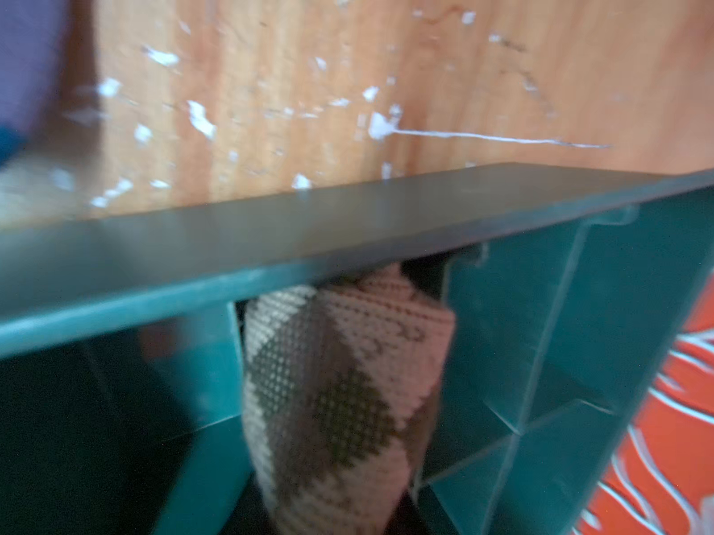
real distance the surface at (671,106) to the surface at (97,147)	13.5 inches
farther from viewpoint the surface at (135,26) vs the surface at (431,41)	The surface at (431,41)
the surface at (85,85) range from camera	3.3 inches
lens-to-surface at (80,81) distance	3.3 inches
the surface at (395,72) depth value	5.2 inches
the surface at (97,147) depth from viewpoint	3.6 inches
the surface at (671,106) depth	9.1 inches
3D distance between the surface at (135,26) and the surface at (431,41)	4.5 inches
